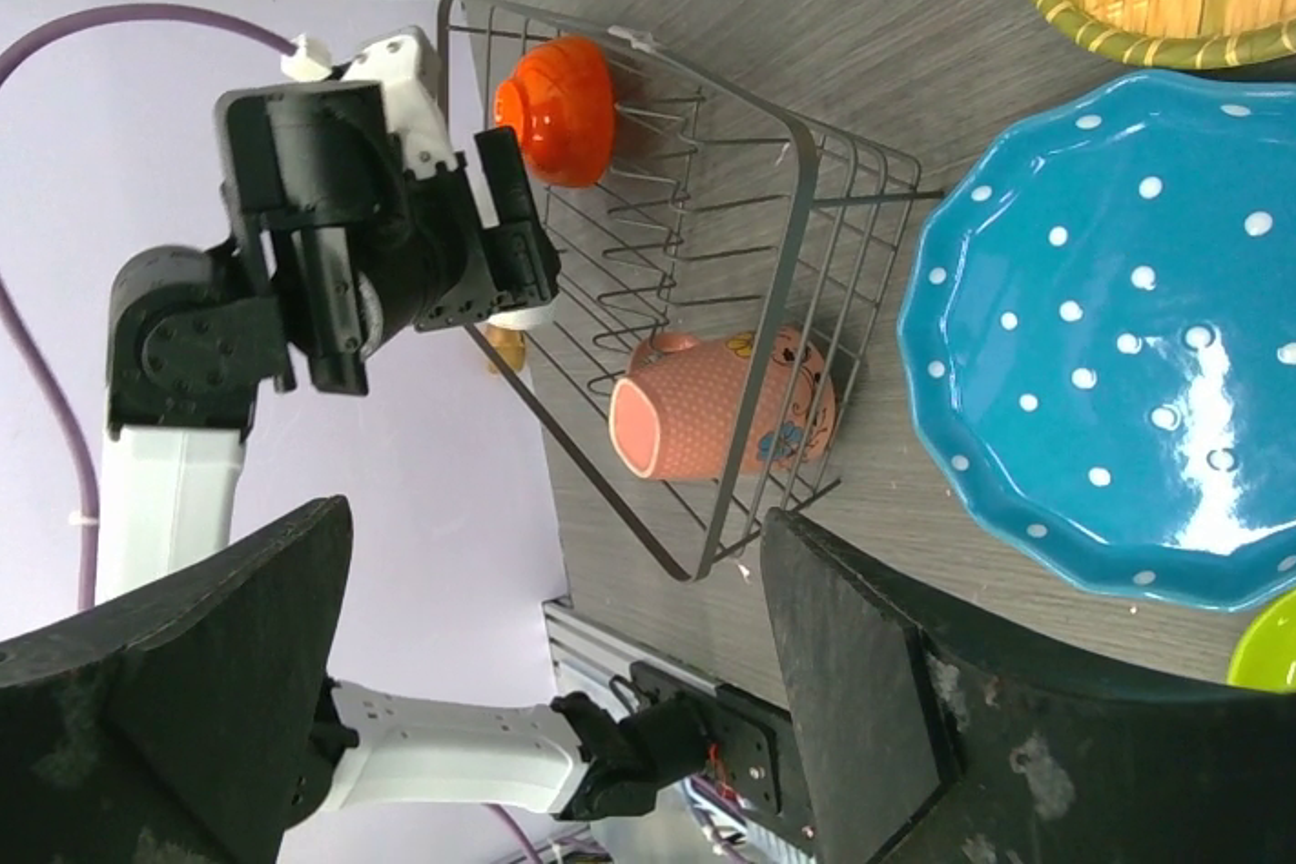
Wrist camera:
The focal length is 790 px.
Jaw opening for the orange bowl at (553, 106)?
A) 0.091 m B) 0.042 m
A)
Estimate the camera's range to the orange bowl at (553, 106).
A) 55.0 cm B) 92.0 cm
A)
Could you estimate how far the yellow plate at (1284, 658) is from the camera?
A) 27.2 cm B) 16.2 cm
A)
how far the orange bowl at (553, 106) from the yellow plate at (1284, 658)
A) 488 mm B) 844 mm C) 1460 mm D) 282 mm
A)
